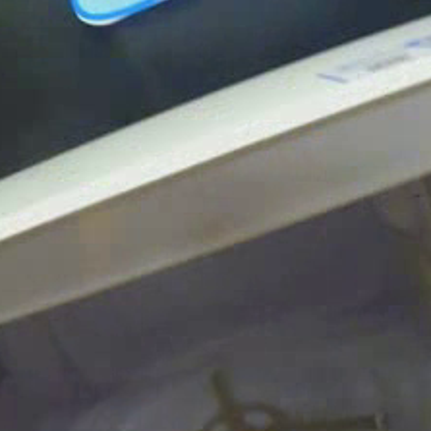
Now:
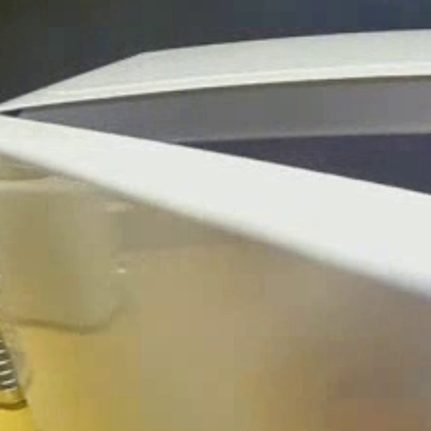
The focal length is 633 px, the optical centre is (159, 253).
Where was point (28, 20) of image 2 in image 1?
out of view
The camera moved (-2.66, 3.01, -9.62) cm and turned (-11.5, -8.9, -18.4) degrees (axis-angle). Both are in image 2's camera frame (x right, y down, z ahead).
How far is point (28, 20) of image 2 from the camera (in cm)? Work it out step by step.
Same point in image 1: out of view, so can't triangulate
Depth ≈ 69.3 cm
